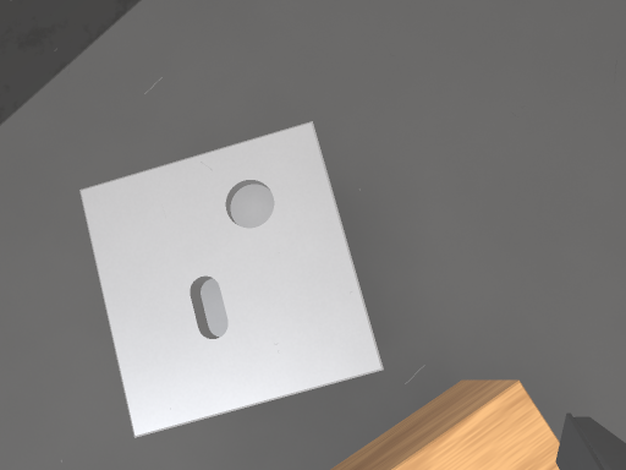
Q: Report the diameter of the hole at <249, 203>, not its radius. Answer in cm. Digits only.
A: 1.3
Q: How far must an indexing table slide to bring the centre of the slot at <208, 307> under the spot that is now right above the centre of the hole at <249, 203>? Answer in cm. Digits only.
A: 2.8
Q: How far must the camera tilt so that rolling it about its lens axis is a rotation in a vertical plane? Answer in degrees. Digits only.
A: 81
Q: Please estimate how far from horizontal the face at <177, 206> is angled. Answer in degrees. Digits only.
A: 0
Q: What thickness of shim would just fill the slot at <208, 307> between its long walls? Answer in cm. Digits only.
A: 0.8
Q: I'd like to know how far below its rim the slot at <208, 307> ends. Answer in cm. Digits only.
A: 1.0
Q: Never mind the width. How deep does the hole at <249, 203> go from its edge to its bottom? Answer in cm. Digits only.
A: 0.5
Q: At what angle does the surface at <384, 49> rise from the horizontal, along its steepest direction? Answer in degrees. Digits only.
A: 0
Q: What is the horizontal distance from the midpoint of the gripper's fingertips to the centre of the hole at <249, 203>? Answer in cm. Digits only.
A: 5.0
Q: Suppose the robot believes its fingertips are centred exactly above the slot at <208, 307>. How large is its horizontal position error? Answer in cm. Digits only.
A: 3.0
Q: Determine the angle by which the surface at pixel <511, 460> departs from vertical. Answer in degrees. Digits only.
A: 77
